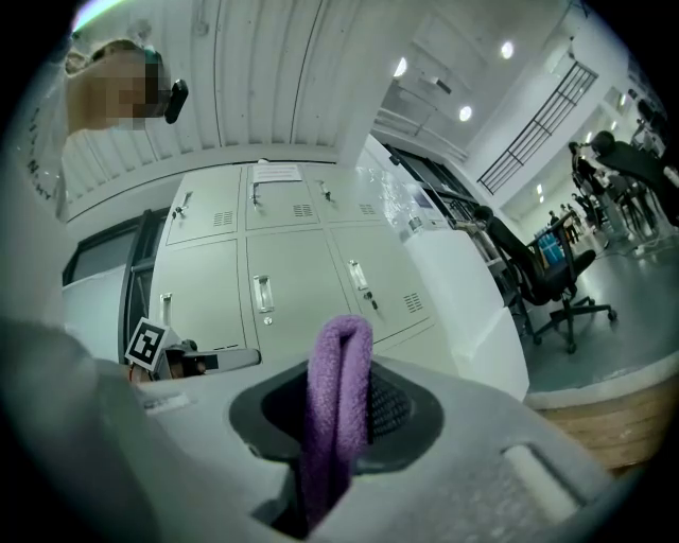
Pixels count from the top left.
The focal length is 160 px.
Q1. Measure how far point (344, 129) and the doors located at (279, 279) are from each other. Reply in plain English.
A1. Measured point to point, point (344, 129) and the doors located at (279, 279) are 5.8 feet apart.

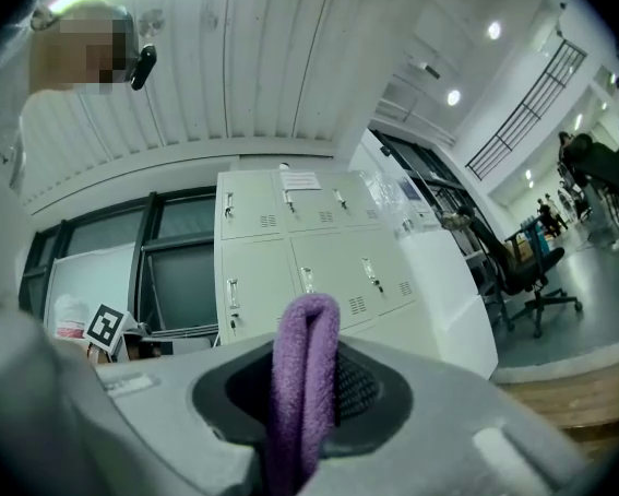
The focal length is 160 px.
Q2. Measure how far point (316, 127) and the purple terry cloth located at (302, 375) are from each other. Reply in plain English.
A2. Measured point to point, point (316, 127) and the purple terry cloth located at (302, 375) are 7.3 feet apart.

